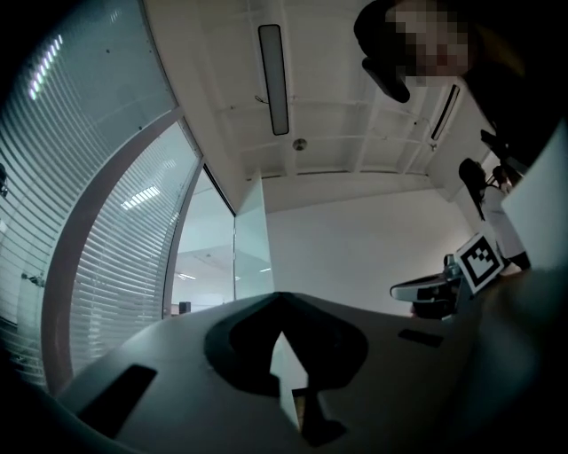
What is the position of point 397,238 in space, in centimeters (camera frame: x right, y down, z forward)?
(181.4, 20.2, 176.2)

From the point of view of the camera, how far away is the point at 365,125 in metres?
1.84

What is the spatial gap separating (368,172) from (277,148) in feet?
7.36

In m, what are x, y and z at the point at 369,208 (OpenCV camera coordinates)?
(1.464, -0.301, 2.045)

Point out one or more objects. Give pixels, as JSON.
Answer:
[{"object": "glass door", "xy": [250, 238]}]

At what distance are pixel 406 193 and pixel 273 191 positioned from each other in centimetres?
278.2

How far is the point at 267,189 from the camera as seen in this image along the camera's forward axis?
269.5 cm

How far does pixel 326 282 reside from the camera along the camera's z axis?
5.182 ft

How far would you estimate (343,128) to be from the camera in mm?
2076

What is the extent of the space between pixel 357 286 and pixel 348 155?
2.67 metres

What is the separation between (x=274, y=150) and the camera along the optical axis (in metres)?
2.43

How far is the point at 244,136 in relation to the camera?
2083 millimetres

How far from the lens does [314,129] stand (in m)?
2.10

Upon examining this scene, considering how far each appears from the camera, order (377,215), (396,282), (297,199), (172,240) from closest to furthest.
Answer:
1. (172,240)
2. (396,282)
3. (377,215)
4. (297,199)

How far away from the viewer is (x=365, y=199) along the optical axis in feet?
7.04

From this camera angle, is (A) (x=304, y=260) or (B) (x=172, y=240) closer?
(B) (x=172, y=240)

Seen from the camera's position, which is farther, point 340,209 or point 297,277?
point 340,209

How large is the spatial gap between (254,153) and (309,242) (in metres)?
2.00
